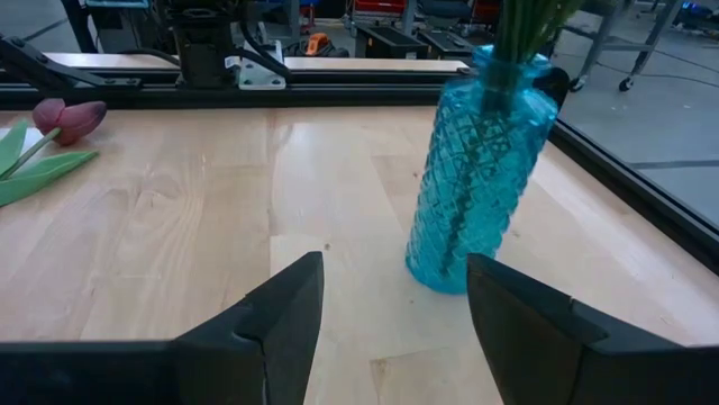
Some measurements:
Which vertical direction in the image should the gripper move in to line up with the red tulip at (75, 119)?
Up
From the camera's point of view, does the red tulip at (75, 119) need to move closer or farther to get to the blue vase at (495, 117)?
Closer
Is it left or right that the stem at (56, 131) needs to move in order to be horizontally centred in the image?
Right
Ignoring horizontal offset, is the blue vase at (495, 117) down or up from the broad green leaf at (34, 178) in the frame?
Up
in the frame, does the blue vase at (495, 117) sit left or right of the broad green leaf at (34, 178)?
Right
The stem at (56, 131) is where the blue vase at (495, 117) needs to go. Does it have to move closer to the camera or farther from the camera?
Farther
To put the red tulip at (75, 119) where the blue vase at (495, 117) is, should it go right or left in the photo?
Right
